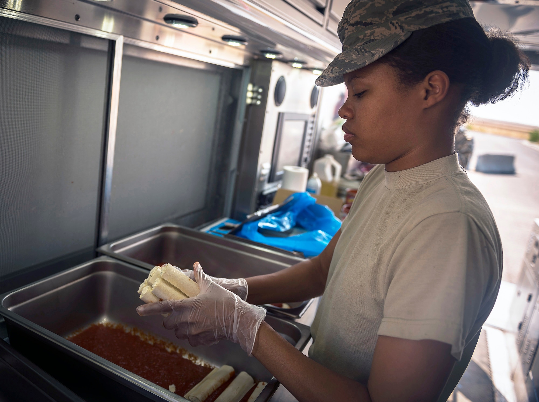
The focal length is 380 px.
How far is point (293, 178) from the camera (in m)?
3.04
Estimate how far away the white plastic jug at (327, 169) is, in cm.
371.3
